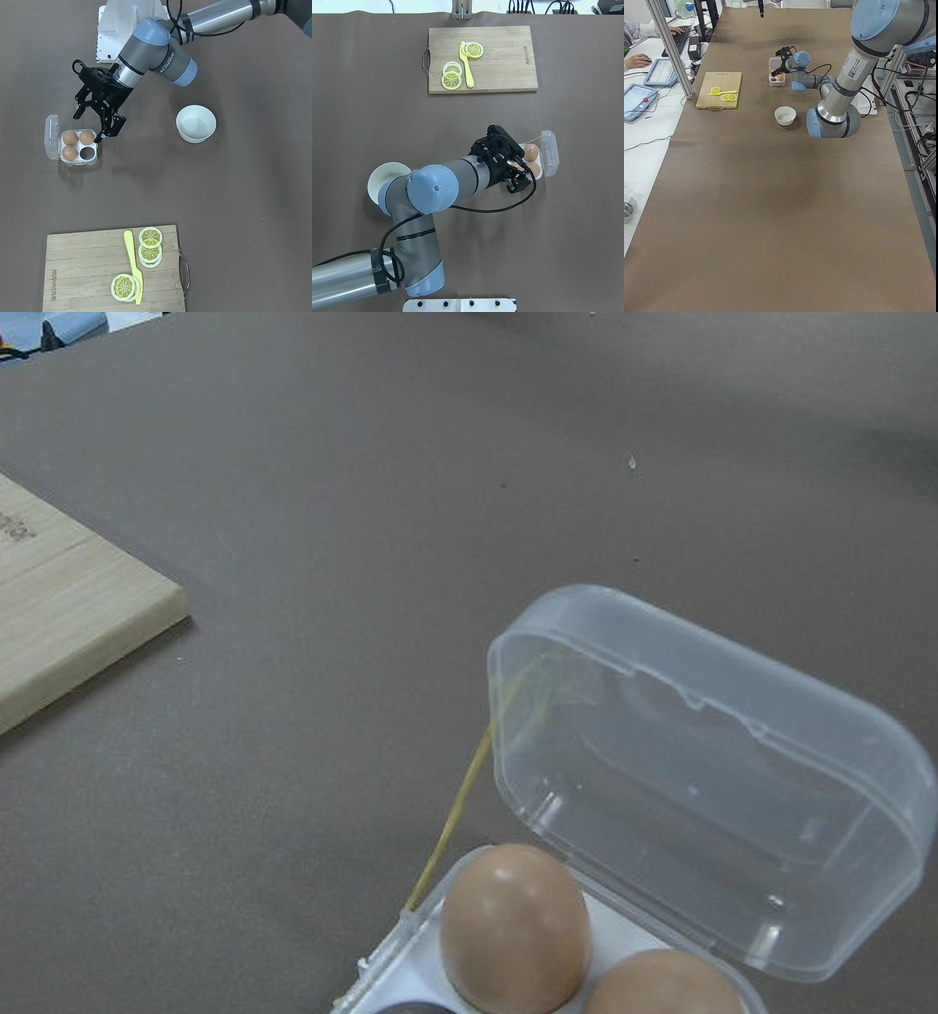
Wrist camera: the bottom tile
Query: Report the depth value at the lid at column 718, row 778. Use cm. Format: JSON
Result: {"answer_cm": 22.2}
Query: Report the depth value at point column 919, row 387. Use cm. Format: JSON
Result: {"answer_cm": 58.7}
Query: Report the depth value at point column 65, row 941. Use cm. Format: JSON
Result: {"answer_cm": 25.8}
Query: Report the depth value at point column 112, row 700. Use cm. Format: JSON
Result: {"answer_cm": 33.2}
Query: Report the depth value at point column 117, row 484. Use cm. Format: JSON
Result: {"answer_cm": 44.7}
Query: Report the depth value at point column 173, row 851. Use cm. Format: JSON
Result: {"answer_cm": 28.3}
Query: Range to point column 791, row 351, in cm? Format: JSON
Result: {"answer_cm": 62.4}
Query: How far away does point column 865, row 327 sit from the point where this was shot, in cm? Format: JSON
Result: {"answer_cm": 66.7}
